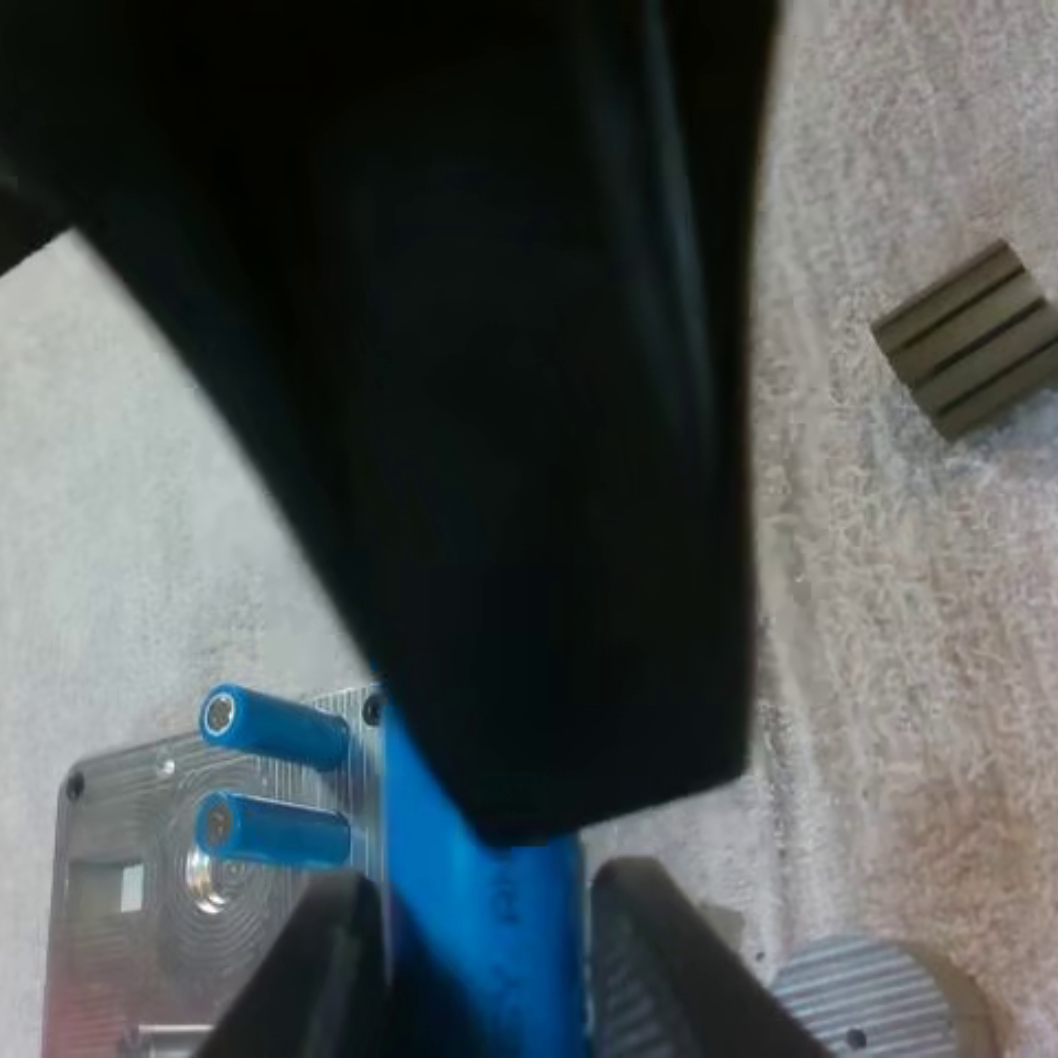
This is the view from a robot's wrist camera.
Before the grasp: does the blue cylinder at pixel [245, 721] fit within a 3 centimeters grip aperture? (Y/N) Y
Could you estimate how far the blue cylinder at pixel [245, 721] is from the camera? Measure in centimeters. ~38.0 centimeters
